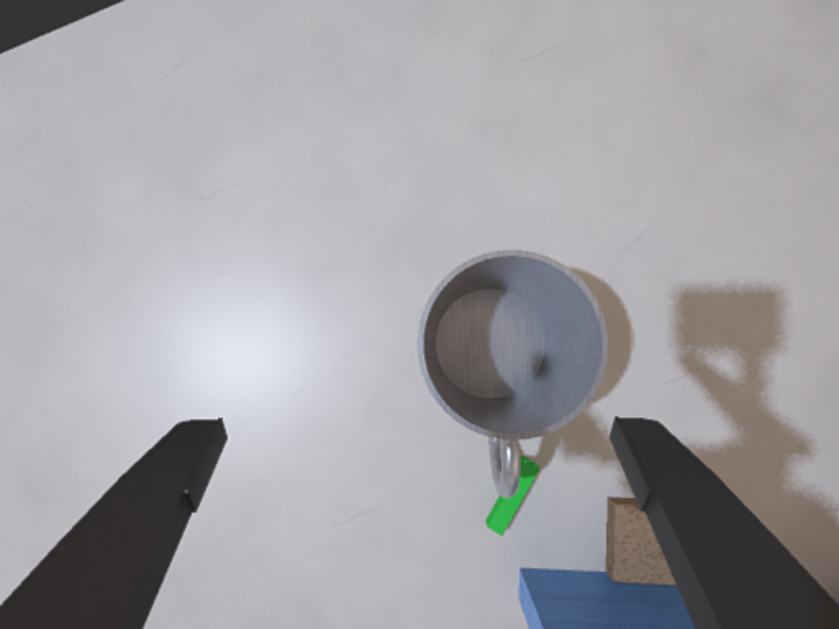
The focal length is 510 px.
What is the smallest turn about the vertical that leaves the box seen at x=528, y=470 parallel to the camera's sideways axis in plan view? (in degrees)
60
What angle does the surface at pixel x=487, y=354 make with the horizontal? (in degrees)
0
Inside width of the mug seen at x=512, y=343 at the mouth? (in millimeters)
89
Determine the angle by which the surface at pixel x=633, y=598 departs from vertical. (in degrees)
0
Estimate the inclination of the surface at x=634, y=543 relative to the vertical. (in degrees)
90
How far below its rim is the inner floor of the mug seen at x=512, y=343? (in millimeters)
94
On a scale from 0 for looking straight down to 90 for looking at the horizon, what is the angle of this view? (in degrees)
3
